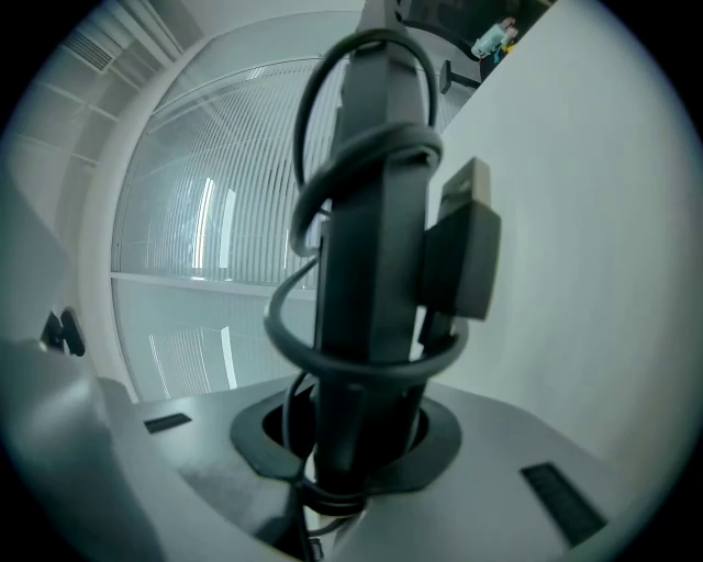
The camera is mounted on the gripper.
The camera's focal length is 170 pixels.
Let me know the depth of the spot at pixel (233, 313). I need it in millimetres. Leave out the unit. 462
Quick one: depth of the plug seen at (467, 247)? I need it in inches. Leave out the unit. 2.4
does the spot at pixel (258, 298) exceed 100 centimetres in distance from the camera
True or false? False
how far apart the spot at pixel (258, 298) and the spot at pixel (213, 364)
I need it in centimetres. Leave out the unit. 34.2
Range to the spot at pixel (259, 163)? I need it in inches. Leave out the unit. 16.5
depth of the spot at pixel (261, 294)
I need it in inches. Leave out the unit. 17.6
